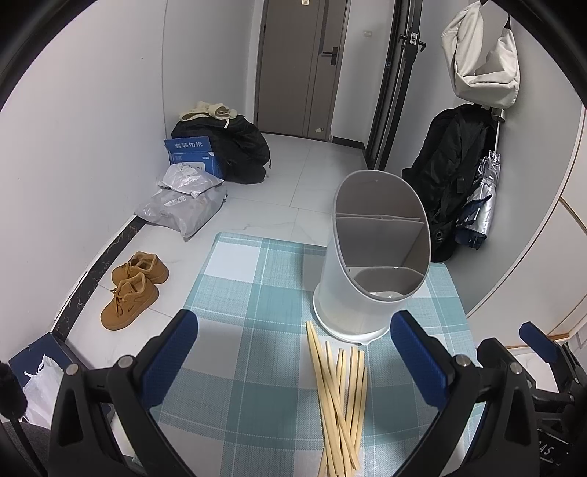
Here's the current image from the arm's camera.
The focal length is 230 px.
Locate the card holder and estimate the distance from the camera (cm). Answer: no card holder in view
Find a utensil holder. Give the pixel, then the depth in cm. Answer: (371, 279), 21.1 cm
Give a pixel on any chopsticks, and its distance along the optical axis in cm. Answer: (339, 396), 21.1 cm
